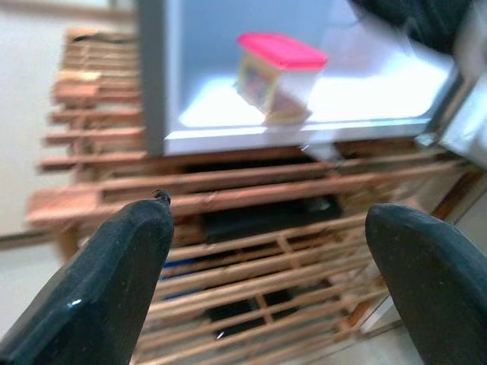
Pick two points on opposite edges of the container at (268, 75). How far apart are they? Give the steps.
Real size ≈ 8.4 cm
Edge pixels: (240, 66), (311, 89)
Size in pixels = √((311 - 240)² + (89 - 66)²) = 75 px
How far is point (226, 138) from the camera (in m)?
0.329
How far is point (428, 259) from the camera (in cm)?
7.1
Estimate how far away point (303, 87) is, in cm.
33.9
